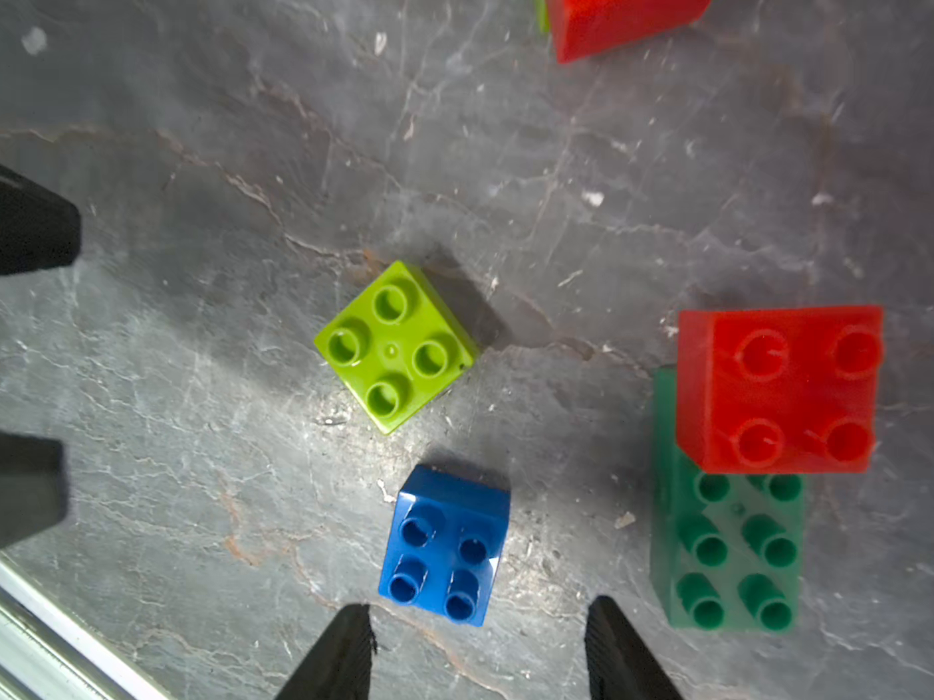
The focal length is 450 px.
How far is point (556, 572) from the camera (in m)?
0.143
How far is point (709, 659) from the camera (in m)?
0.142
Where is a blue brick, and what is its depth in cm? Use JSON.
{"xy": [446, 540], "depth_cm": 12.5}
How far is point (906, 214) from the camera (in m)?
0.116
